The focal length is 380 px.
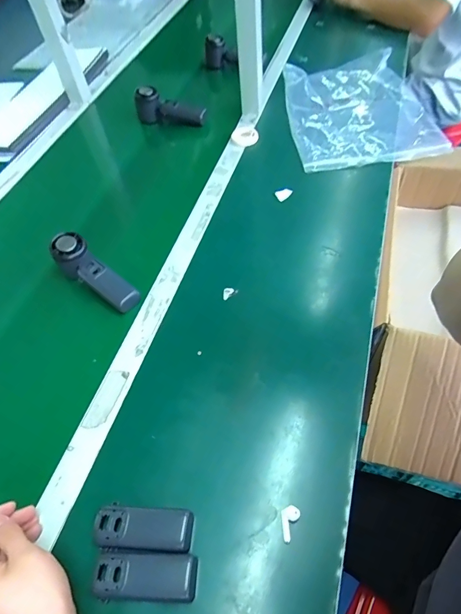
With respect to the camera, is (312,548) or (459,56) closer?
(312,548)

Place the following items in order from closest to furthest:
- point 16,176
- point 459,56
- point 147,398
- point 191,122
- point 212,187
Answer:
point 147,398
point 212,187
point 16,176
point 191,122
point 459,56

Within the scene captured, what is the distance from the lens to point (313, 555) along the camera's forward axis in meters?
0.352

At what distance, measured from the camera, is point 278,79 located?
968 mm

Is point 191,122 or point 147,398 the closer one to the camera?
point 147,398

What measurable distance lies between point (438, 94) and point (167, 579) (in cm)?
149.4

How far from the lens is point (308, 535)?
36.1cm

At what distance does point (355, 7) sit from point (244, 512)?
135.3cm

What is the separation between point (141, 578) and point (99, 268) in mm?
435

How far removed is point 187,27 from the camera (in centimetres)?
158.5

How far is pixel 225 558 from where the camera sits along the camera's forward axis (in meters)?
0.358

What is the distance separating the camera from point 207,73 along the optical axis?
3.680 ft

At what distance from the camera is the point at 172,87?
1.618 m

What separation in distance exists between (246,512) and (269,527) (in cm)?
2.9

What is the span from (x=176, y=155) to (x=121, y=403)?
1.001 meters

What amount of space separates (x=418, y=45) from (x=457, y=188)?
0.683m

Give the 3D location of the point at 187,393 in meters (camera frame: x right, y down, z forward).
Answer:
(-0.055, 0.117, 0.478)

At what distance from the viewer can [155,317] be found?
0.569 m

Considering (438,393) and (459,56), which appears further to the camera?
(459,56)

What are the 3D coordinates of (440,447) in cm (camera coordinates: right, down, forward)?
(29.7, 20.2, 49.8)

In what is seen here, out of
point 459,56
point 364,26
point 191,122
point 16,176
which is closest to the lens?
point 16,176

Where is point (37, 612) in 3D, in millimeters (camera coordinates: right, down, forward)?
(-165, 262, 289)

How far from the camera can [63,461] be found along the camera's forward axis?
17.18 inches
